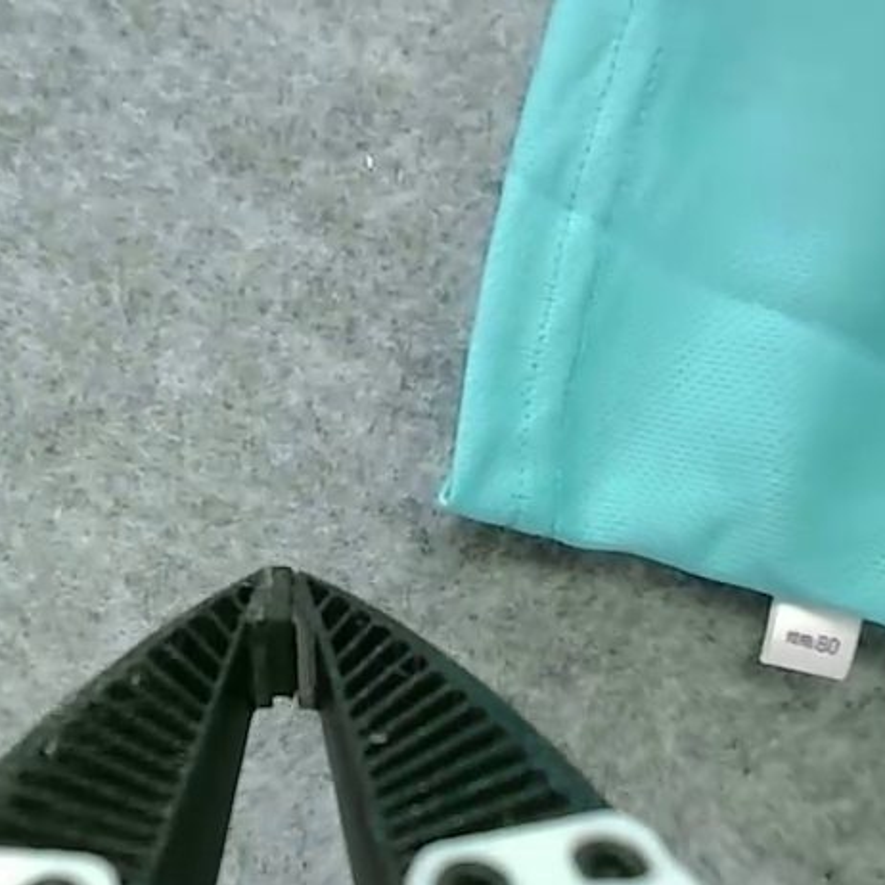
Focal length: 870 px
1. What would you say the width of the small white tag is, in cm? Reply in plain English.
Measured across, the small white tag comes to 1.5 cm.
